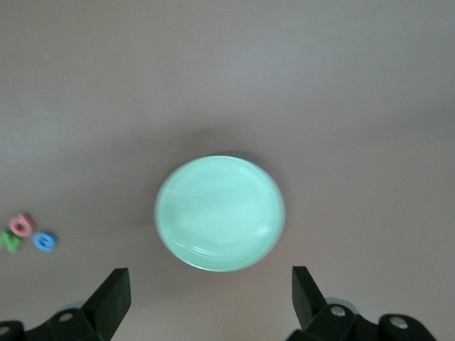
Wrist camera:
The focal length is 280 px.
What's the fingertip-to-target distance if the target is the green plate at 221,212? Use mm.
294mm
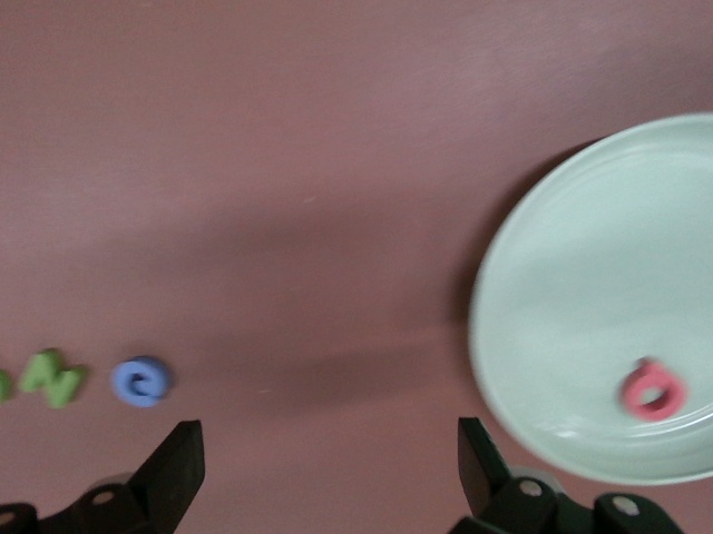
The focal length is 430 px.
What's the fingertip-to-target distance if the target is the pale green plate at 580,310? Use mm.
163mm
